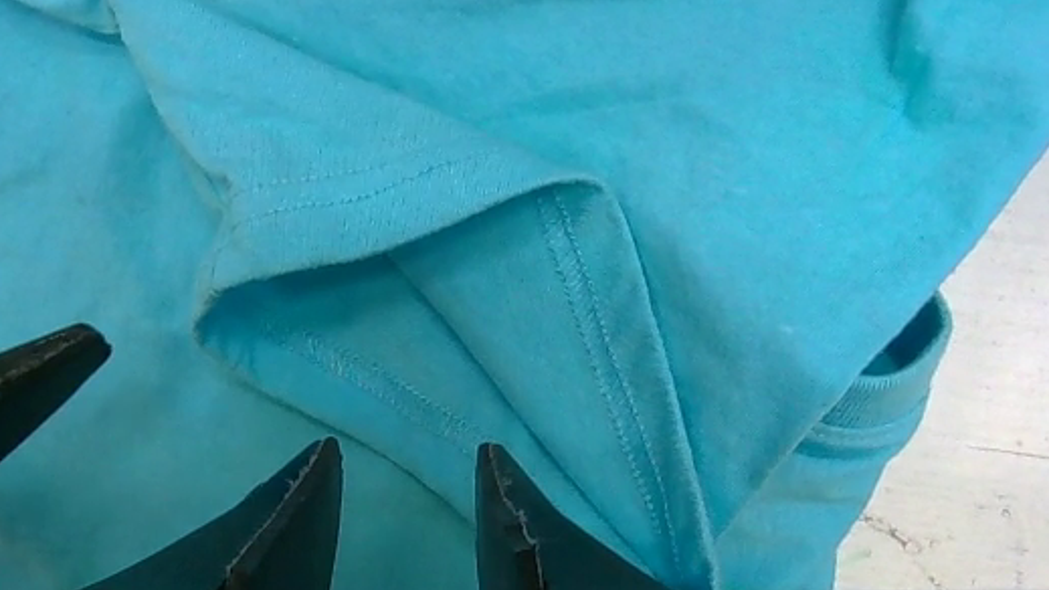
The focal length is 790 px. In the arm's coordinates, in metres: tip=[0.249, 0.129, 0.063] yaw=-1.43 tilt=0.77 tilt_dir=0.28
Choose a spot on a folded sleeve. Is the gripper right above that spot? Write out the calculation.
Folded sleeve: pixel (399, 223)
Going straight down, the gripper lands at: (439, 418)
Offset right in the picture ≈ -0.006 m
Offset up in the picture ≈ 0.045 m
Picture right, in the arm's axes = (cos(yaw), sin(yaw)) = (cos(-1.43), sin(-1.43)) = (0.140, -0.990)
Picture up, in the arm's axes = (-sin(yaw), cos(yaw)) = (0.990, 0.140)
Move = offset right × picture right + offset up × picture up = -0.006 × (0.140, -0.990) + 0.045 × (0.990, 0.140) = (0.044, 0.012) m
Goal = tip + move = (0.249, 0.129) + (0.044, 0.012) = (0.293, 0.141) m
Distance to move = √(0.044² + 0.012²) = 0.046 m
Lined up (within 0.02 m)? 0.046 ≥ 0.02, so no
